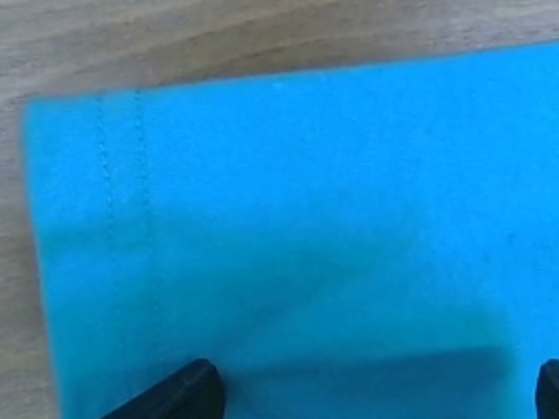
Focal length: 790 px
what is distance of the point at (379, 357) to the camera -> 6.1 inches.
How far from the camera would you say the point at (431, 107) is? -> 5.9 inches.
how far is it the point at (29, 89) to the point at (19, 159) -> 0.5 inches.
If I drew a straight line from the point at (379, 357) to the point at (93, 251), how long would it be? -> 2.3 inches.
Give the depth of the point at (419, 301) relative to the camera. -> 6.1 inches.
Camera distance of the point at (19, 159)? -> 5.9 inches.
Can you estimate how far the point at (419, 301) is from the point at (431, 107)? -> 1.5 inches.
